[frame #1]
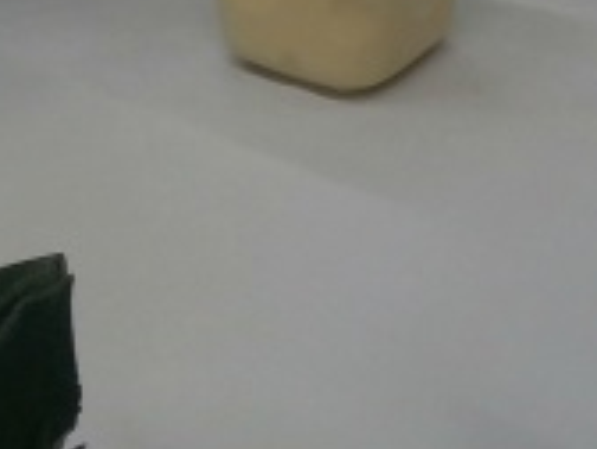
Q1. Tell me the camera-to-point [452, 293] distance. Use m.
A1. Its depth is about 0.219 meters.

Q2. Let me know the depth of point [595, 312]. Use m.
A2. 0.211 meters from the camera.

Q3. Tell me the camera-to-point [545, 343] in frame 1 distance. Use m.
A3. Point [545, 343] in frame 1 sits about 0.203 meters away.

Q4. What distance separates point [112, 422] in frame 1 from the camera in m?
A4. I'd estimate 0.189 meters.

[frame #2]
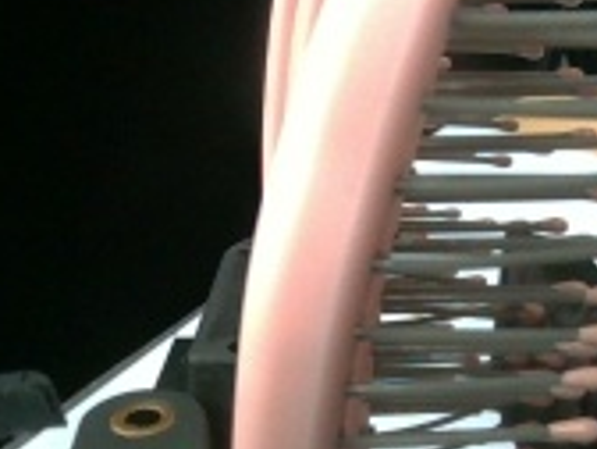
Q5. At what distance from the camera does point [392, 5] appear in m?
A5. That's 0.059 meters.

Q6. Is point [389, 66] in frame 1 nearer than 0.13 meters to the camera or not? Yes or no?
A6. no

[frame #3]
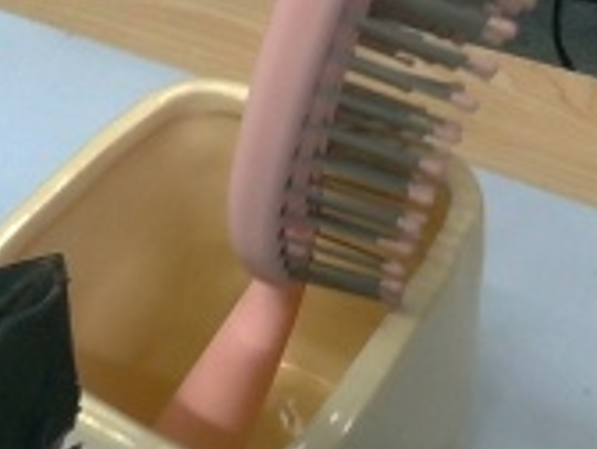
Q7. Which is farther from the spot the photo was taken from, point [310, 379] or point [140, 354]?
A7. Point [310, 379] is the farther one.

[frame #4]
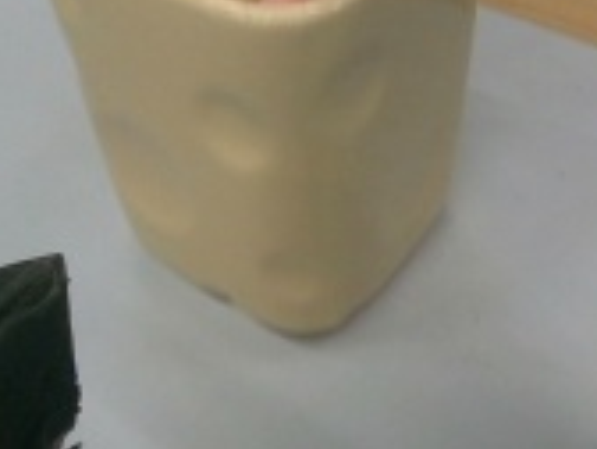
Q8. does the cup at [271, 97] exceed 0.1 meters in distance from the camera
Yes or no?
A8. yes

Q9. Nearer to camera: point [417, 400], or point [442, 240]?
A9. Point [417, 400] is the nearer one.

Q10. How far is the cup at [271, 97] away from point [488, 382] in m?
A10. About 0.107 meters.

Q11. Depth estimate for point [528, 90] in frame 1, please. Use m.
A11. Roughly 0.312 meters.

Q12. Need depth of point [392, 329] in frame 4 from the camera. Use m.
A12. Somewhere near 0.225 meters.

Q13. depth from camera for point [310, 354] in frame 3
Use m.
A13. It's roughly 0.234 meters from the lens.

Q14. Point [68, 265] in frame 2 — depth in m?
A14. I'd estimate 1.121 meters.

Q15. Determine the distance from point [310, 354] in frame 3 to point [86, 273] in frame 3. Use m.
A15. I get 0.084 meters.

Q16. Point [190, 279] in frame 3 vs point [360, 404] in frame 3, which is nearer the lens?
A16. Point [360, 404] in frame 3 is in front.

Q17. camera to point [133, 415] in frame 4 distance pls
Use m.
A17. I'd estimate 0.212 meters.

